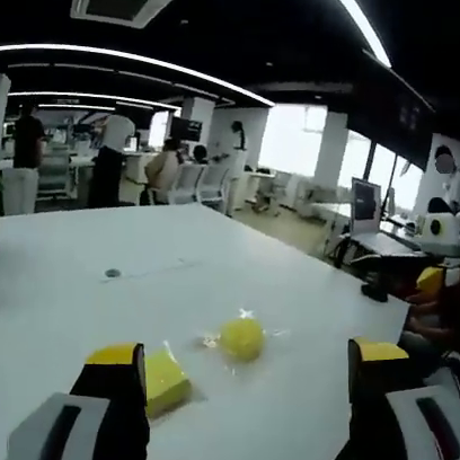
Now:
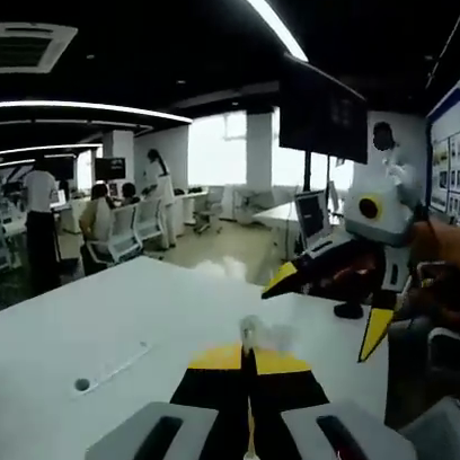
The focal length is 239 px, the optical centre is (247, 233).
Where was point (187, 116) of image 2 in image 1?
[270, 99]
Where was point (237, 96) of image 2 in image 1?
[321, 90]
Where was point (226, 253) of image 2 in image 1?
[278, 235]
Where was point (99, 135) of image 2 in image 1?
[180, 99]
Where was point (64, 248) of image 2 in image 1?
[123, 192]
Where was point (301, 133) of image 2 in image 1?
[366, 121]
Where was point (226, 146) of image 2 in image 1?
[302, 136]
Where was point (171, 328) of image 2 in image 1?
[212, 257]
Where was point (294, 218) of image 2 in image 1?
[349, 212]
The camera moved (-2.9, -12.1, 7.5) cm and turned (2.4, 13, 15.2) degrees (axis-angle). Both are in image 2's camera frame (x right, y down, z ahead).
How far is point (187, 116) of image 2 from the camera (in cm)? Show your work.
In image 1: (270, 99)
Lens distortion: too large to triangulate
Depth: about 534.0 cm
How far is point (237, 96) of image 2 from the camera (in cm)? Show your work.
In image 1: (321, 90)
Lens distortion: too large to triangulate
Depth: about 394.1 cm
